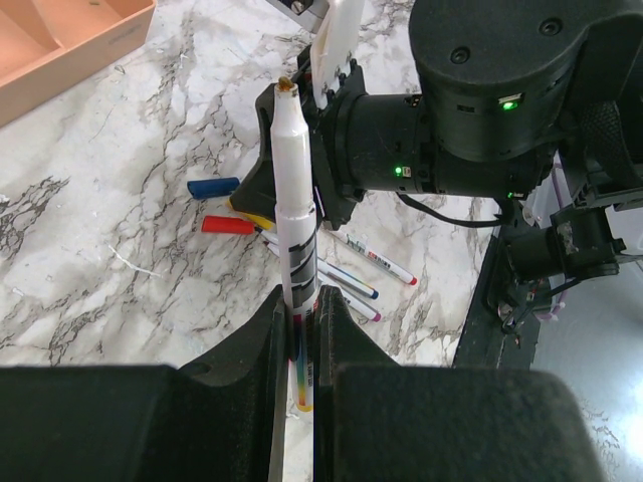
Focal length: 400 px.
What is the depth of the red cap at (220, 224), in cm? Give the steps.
Physical span ≈ 4.1 cm
Opposite edges: (202, 223), (253, 226)
Apparent span = √((253 − 202)² + (226 − 223)²) = 51 px
Depth = focal length × physical span / apparent span = 400 × 4.1 / 51 = 32.2 cm
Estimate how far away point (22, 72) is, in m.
0.227
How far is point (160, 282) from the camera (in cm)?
27.8
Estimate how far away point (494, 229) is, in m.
0.541
